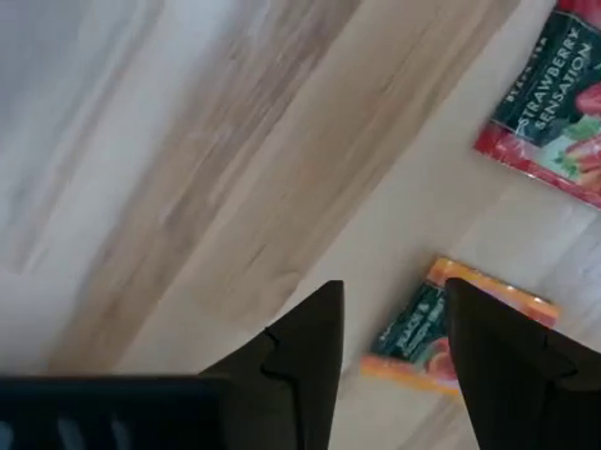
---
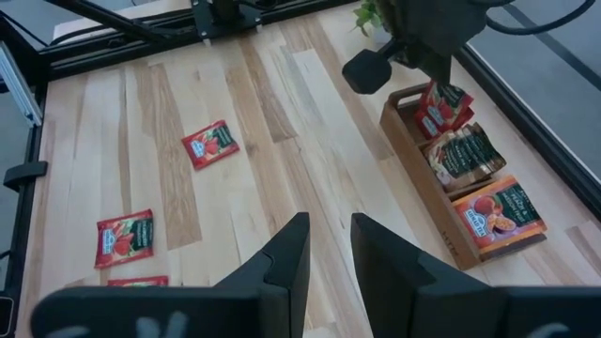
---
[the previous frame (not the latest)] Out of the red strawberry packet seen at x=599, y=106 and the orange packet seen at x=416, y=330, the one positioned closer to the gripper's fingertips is the orange packet.
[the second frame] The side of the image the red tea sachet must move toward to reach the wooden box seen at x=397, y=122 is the right.
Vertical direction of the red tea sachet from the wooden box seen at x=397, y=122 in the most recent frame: down
